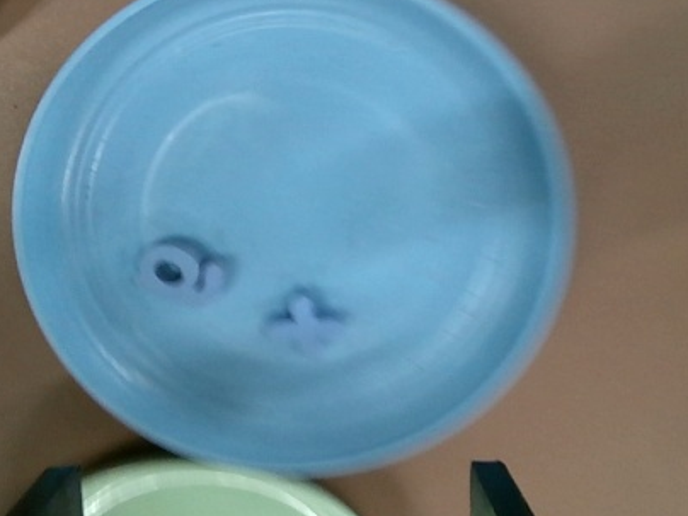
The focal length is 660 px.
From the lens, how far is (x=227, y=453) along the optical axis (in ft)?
0.906

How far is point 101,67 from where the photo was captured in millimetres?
217

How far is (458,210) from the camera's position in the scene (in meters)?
0.253

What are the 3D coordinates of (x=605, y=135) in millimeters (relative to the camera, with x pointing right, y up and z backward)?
(99, 47, -252)

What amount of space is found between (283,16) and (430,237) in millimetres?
99

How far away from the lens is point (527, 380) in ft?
0.973

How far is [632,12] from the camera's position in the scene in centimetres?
23.4

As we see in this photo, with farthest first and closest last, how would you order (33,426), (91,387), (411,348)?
(33,426) → (411,348) → (91,387)

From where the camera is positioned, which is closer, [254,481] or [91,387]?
[91,387]

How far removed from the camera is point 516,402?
0.301 meters

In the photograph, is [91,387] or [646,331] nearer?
[91,387]

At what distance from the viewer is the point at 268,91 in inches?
9.24

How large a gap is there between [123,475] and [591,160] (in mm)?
234

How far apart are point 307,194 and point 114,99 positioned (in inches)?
3.06

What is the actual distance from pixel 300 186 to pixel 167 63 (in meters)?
0.065

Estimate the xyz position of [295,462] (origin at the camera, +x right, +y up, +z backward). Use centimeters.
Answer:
(-2.1, -8.6, -27.9)

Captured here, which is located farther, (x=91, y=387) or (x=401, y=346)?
(x=401, y=346)

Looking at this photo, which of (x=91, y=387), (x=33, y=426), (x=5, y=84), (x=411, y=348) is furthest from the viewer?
(x=33, y=426)

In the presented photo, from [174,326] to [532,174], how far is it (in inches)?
5.95

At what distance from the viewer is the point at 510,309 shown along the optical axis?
10.18 inches

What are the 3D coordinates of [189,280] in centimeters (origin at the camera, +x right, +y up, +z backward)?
(-6.0, -0.9, -25.6)

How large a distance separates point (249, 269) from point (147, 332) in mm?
50

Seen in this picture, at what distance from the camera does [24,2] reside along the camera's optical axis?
223 mm
